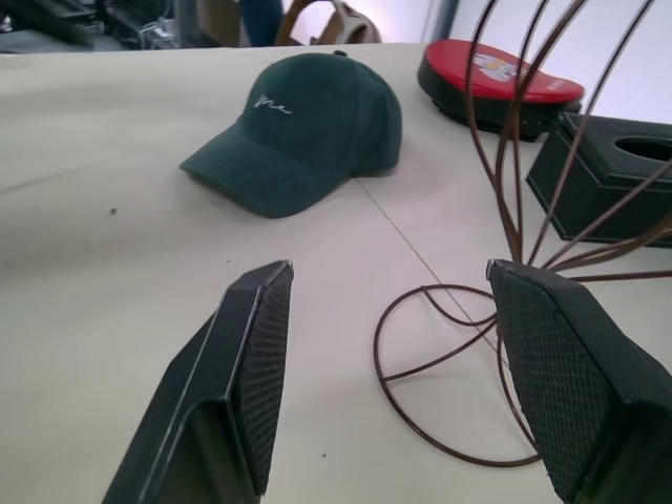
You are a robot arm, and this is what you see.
Q1. Give your best guess for how wide the cap located at (318, 125) is. Report lengths in millimeters.
A1. 142 mm

Q2. Can you tell how far the cap located at (318, 125) is from the camera? Report lengths in millimeters.
A2. 456 mm

Q3. I want to know how far the brim located at (274, 184) is from the camera. Report lengths in millimeters.
A3. 439 mm

